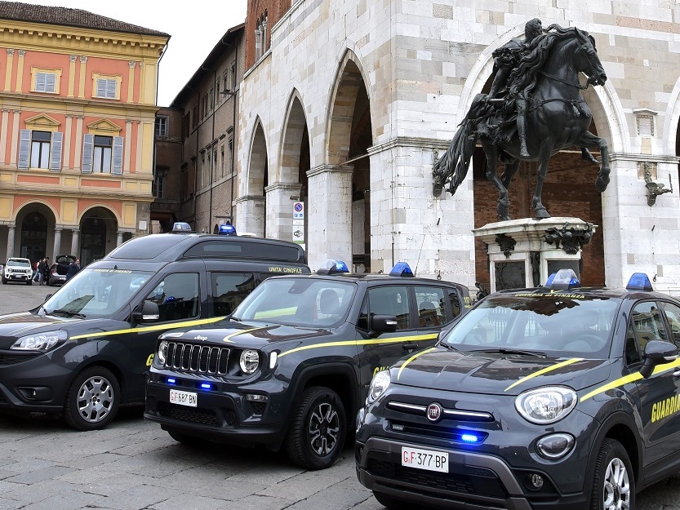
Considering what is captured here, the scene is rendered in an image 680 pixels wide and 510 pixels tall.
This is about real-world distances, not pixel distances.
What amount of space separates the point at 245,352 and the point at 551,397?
2502mm

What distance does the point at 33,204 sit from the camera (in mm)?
42635

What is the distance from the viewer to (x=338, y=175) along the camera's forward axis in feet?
64.0

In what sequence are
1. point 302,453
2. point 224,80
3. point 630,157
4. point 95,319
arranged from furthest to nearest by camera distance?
point 224,80 > point 630,157 > point 95,319 > point 302,453

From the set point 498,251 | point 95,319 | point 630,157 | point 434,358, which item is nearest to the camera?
point 434,358

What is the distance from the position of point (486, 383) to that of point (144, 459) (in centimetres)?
324

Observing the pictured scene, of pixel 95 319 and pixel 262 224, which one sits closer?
pixel 95 319

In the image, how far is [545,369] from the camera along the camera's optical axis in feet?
12.6

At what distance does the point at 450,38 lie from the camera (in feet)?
52.3

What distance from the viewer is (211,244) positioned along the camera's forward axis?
814 centimetres

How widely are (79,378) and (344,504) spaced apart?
3.37 metres

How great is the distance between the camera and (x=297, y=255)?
30.7ft

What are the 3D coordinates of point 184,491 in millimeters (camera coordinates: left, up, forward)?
(1090, -1655, 4713)

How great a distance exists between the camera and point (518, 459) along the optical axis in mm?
3365

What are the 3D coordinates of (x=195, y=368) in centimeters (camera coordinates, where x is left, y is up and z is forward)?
(117, -92, 546)

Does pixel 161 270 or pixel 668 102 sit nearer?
pixel 161 270

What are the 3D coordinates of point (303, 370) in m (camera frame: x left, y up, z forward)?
(0.29, -0.91, 5.27)

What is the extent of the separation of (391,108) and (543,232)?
269 inches

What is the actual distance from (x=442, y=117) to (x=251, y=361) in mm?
11762

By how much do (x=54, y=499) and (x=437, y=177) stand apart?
475 inches

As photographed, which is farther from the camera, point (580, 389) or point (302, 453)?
point (302, 453)

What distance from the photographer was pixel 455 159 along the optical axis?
12937mm

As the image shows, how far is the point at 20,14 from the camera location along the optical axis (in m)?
42.7
